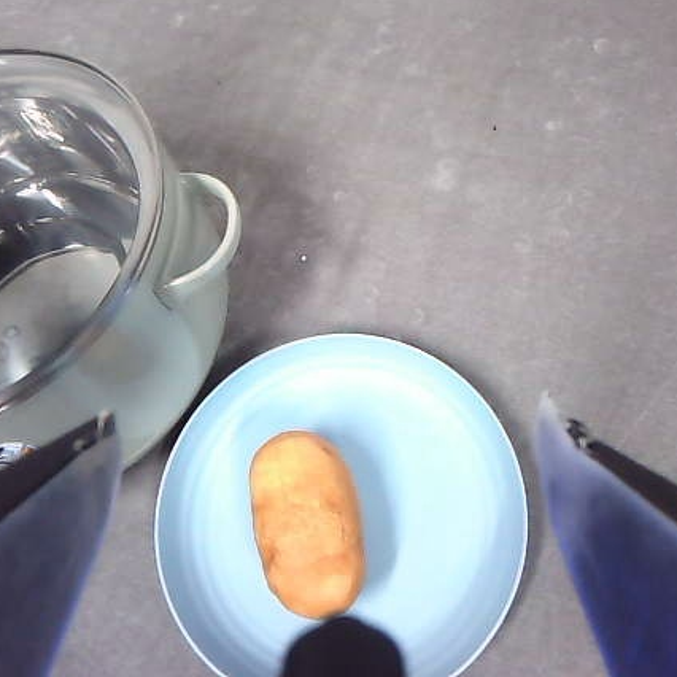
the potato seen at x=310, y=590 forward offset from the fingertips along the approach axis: 157 mm
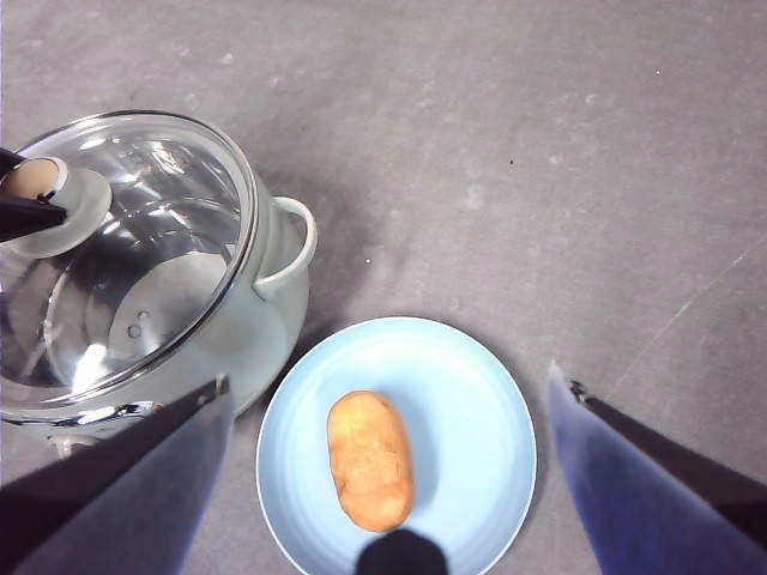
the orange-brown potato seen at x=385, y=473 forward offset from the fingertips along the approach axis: 166 mm
